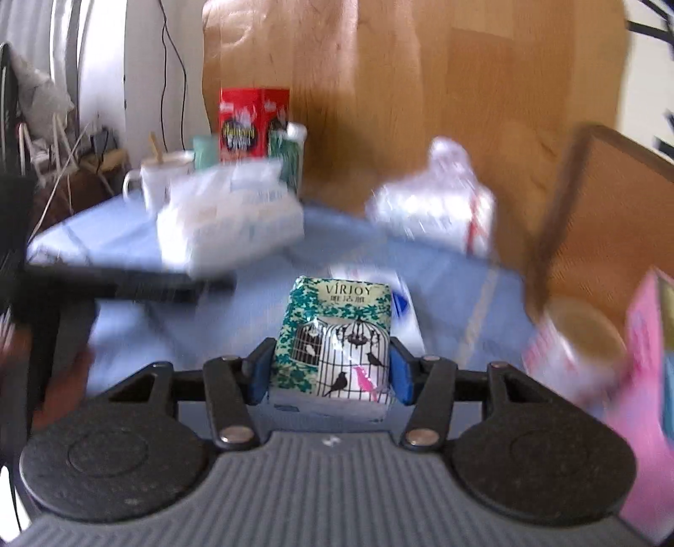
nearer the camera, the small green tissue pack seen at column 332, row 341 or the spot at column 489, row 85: the small green tissue pack seen at column 332, row 341
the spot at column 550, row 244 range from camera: 357 mm
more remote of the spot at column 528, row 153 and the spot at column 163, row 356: the spot at column 528, row 153
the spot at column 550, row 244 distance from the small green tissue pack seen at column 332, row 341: 387 mm
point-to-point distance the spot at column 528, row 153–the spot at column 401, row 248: 239 mm
